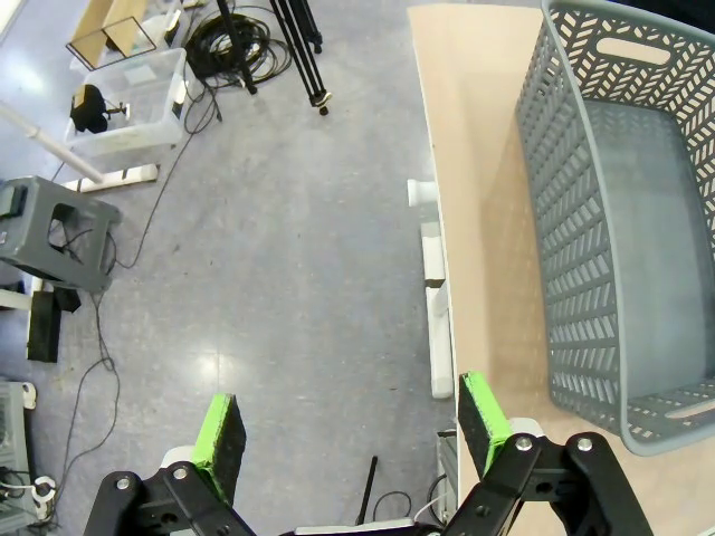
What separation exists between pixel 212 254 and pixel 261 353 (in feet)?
1.188

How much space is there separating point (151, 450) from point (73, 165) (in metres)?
1.031

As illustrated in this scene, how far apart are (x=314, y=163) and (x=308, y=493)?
3.419ft

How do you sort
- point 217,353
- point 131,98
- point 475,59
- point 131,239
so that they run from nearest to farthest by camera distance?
point 475,59, point 217,353, point 131,239, point 131,98

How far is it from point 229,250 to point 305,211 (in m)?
0.275

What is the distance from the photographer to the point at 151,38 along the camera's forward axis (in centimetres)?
124.4

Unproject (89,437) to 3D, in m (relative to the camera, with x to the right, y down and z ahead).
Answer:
(-0.989, 0.609, 1.180)

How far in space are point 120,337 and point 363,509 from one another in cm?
98.3

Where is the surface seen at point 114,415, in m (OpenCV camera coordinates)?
(-0.855, 0.505, 1.187)

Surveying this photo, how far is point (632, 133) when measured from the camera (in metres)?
0.317

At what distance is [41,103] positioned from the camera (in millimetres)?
1617

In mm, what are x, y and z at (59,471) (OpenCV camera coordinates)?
(-1195, 800, 1162)

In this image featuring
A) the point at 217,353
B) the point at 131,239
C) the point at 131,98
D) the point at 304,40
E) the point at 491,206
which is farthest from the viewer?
the point at 131,98

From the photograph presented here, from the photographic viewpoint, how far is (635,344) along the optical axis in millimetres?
283

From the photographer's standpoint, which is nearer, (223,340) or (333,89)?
(223,340)

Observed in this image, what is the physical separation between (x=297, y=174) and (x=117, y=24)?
94.5 cm

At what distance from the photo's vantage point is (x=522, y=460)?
3.42 inches

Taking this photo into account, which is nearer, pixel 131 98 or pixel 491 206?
pixel 491 206

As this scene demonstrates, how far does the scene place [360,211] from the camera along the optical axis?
1.238 metres

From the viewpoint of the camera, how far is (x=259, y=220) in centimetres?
126.4

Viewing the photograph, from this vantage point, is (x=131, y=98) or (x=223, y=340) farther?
(x=131, y=98)

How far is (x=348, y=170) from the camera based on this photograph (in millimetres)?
1269

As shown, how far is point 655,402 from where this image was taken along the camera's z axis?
0.245 meters
